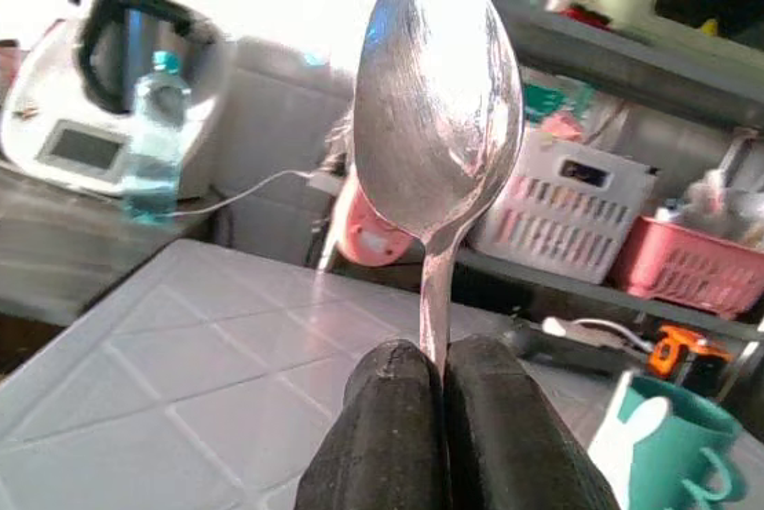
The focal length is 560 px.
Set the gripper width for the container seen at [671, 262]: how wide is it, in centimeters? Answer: Roughly 11.8 cm.
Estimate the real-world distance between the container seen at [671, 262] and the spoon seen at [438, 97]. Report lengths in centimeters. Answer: Looks like 87.1 cm.
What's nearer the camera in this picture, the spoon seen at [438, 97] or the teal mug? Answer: That would be the spoon.
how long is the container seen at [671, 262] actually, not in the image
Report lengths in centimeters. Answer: Maybe 24.6 cm.
